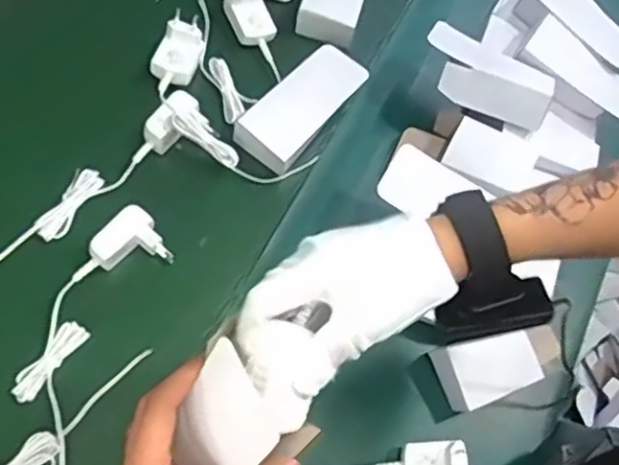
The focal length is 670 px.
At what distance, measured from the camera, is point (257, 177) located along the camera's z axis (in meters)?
0.706

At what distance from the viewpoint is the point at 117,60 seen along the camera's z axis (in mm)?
773

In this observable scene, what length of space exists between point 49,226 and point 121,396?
17.5 centimetres

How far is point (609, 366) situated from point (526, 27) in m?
0.714

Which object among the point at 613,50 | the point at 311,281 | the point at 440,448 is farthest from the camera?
the point at 613,50

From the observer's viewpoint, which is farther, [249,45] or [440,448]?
[249,45]

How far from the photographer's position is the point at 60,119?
2.541ft

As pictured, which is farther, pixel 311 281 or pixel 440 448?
pixel 440 448

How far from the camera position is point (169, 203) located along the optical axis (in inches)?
26.97

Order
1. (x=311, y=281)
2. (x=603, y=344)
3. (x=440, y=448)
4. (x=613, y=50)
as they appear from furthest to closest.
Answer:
(x=603, y=344), (x=613, y=50), (x=440, y=448), (x=311, y=281)

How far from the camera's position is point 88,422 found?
1.976ft

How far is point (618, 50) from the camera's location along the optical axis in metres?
0.741

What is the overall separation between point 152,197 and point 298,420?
0.363 metres

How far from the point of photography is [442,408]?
641 mm

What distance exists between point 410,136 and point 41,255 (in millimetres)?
383

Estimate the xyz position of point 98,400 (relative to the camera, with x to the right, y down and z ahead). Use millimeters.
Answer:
(-181, 147, 606)

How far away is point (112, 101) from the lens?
0.774 meters

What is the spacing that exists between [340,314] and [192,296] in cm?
30.6

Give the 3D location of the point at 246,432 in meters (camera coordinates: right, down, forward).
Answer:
(-0.034, 0.111, 0.374)

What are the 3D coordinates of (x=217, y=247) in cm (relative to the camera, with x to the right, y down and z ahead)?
(-8.9, 1.6, 67.4)

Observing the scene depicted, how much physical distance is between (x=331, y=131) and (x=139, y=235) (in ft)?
0.752

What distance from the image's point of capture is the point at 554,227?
1.176 ft
